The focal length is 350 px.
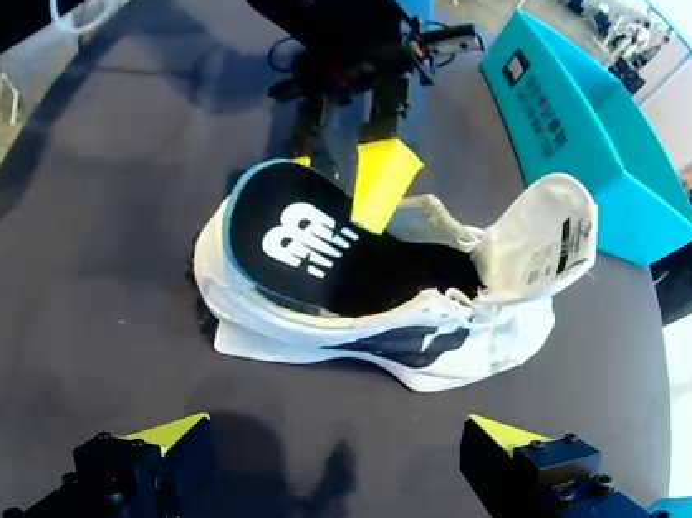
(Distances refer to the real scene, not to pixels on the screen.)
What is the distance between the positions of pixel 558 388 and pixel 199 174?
1.359 ft

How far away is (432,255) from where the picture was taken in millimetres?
213

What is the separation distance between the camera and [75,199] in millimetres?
247

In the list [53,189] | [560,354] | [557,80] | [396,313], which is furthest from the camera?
[557,80]

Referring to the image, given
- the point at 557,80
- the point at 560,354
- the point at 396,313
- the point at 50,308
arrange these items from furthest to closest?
the point at 557,80 > the point at 560,354 > the point at 50,308 > the point at 396,313

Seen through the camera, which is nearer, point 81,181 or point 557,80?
point 81,181

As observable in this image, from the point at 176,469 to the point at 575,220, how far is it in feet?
0.65

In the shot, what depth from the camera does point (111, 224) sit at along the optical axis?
248 mm

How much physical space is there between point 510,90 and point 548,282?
1.399 feet

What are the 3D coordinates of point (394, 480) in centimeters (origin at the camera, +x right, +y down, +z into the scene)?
(3.8, 16.8, 22.5)

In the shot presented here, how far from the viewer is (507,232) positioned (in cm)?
19.4

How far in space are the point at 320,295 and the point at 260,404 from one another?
106mm

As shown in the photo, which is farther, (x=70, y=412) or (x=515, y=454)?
(x=70, y=412)

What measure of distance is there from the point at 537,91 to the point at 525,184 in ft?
0.45

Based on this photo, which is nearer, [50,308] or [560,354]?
[50,308]

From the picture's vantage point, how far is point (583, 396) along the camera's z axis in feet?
1.00

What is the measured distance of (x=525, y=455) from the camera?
2.51 inches

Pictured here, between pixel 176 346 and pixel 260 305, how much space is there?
10.4 centimetres

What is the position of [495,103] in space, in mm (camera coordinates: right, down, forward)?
(238, -254, 484)

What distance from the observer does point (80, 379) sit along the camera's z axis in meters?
0.19

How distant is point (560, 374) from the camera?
1.007 ft

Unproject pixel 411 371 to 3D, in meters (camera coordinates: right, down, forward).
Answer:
(0.048, 0.081, 0.242)

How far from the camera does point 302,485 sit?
20.7 centimetres
